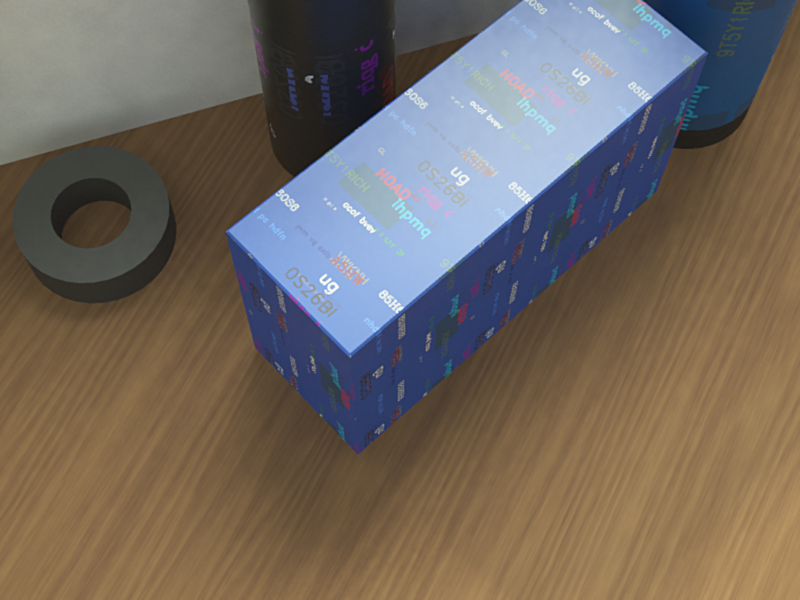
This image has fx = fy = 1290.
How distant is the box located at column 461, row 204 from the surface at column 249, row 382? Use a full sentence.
The surface at column 249, row 382 and the box located at column 461, row 204 are 12.9 centimetres apart.
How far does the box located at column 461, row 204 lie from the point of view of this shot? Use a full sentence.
The estimated depth of the box located at column 461, row 204 from the camera is 42.4 centimetres.
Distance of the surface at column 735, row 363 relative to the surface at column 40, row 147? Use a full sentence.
The surface at column 735, row 363 lies at a distance from the surface at column 40, row 147 of about 29.9 centimetres.
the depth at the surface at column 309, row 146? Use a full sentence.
The distance from the camera to the surface at column 309, row 146 is 50.7 centimetres.
